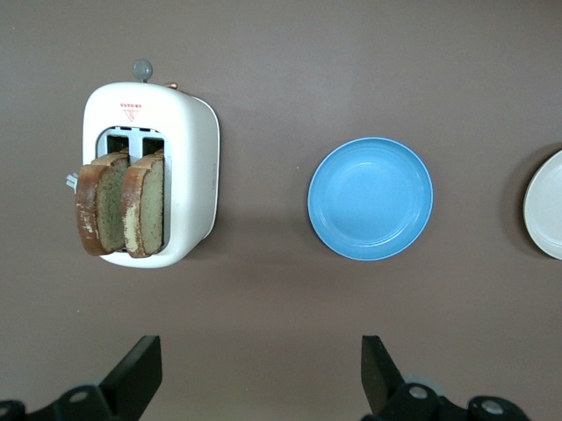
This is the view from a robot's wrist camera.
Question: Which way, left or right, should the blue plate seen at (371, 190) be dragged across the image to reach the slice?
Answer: left

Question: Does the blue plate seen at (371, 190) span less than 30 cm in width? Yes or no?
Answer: yes

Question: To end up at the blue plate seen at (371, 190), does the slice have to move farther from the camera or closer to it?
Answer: farther

